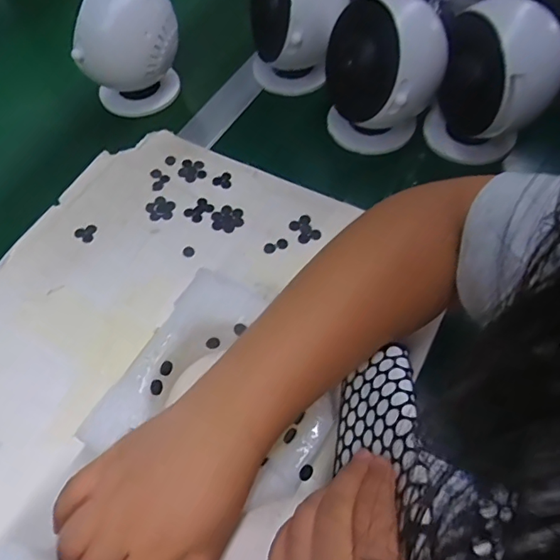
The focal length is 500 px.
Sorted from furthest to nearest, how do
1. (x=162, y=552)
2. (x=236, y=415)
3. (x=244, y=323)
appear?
(x=244, y=323), (x=236, y=415), (x=162, y=552)

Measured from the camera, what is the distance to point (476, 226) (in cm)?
29.2

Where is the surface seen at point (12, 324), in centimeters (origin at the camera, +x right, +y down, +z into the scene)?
(-21.0, 3.5, 39.0)

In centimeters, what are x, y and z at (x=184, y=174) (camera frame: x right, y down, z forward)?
(-9.1, -10.0, 47.7)

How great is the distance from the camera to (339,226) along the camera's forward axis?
0.44 metres

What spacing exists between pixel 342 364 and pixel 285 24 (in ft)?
1.13

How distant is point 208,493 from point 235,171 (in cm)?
31.1

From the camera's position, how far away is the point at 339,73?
1.469 ft

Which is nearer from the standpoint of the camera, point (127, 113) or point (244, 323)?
point (244, 323)

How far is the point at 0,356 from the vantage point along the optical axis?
379 mm

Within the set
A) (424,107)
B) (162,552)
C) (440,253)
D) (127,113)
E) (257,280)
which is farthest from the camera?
(127,113)

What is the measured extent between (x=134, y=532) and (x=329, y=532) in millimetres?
100

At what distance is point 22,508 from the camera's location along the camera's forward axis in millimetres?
324

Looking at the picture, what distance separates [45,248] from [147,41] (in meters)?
0.21

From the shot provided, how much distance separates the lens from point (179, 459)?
0.864ft

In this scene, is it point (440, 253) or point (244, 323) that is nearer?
point (440, 253)

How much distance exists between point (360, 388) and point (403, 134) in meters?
0.28

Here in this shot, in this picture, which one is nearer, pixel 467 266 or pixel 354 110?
pixel 467 266

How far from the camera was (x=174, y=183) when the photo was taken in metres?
0.47

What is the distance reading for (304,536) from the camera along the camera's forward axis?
0.23 meters

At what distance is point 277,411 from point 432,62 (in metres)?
0.33

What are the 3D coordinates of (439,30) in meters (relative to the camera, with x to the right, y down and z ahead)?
(0.133, -0.208, 0.424)

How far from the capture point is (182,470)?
0.858 ft
